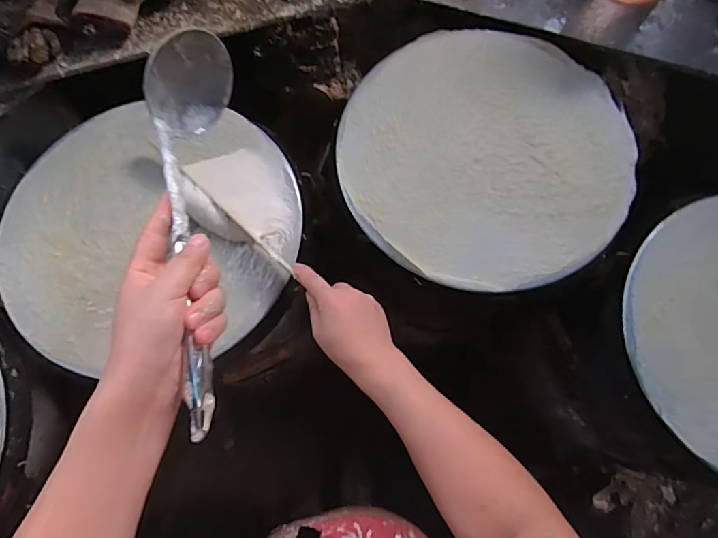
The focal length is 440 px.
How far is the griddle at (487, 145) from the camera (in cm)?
55.2
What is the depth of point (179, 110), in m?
0.312
